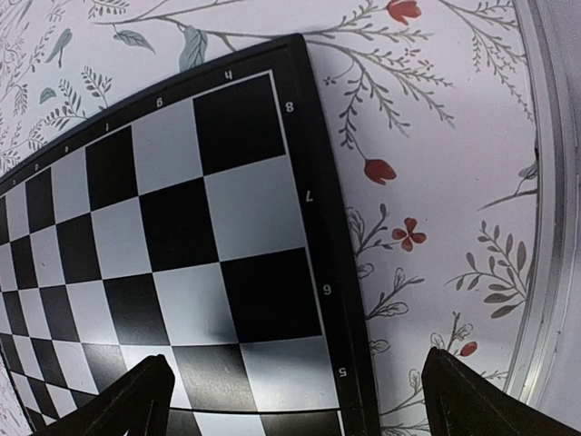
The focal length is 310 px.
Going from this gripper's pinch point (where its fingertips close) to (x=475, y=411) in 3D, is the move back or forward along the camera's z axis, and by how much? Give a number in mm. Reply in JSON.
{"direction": "back", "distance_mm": 31}

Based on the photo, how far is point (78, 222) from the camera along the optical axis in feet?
0.410

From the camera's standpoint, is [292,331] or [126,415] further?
[292,331]

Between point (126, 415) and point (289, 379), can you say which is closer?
point (126, 415)

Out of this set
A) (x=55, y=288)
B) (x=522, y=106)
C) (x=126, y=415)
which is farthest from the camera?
(x=55, y=288)

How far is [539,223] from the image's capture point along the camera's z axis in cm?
9.8

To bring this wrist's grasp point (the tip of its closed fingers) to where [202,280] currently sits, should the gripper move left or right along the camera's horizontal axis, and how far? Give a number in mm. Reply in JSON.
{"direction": "left", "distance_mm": 35}

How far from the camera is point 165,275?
0.114 meters

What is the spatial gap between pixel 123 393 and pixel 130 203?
77mm

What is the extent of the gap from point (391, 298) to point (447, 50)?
0.340 feet

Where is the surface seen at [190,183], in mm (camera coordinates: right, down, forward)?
(-38, -12, 111)

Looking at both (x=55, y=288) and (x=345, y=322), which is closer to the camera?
(x=345, y=322)

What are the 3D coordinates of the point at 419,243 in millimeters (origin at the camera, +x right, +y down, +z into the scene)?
(48, 10, 109)

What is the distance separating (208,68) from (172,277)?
0.083 m

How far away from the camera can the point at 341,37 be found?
11.4 cm

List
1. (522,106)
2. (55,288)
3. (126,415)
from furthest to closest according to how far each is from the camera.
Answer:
(55,288) → (522,106) → (126,415)

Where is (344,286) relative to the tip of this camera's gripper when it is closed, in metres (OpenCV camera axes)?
(0.016, -0.029, 0.007)

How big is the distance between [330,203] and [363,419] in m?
0.084

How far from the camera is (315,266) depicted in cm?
10.2

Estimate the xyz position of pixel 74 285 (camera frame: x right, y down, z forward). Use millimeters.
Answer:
(-109, 35, 127)

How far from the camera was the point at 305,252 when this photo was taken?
10.3 cm

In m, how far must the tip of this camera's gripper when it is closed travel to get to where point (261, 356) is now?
0.018

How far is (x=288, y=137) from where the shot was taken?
10.3 centimetres

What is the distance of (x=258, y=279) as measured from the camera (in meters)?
0.106

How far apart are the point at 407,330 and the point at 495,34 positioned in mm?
132

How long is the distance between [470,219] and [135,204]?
133mm

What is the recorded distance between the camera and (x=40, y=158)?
0.133m
